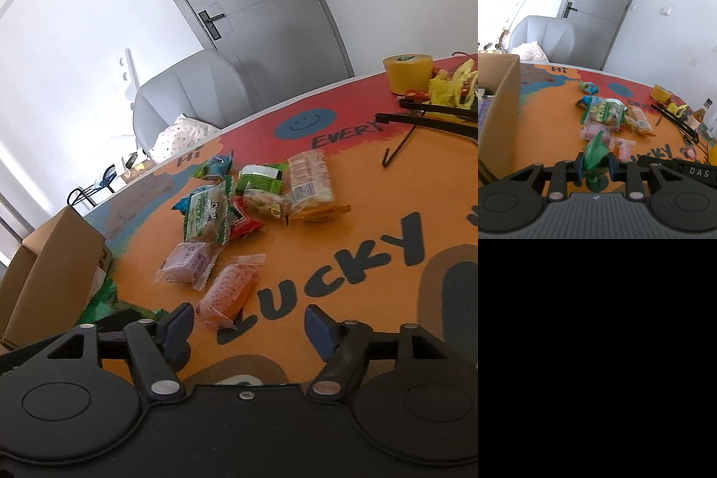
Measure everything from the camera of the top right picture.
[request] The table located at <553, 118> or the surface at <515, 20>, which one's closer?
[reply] The table located at <553, 118> is closer.
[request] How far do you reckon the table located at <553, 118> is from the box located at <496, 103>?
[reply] Straight line: 154 mm.
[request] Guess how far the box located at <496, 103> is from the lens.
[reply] The depth is 106 mm.
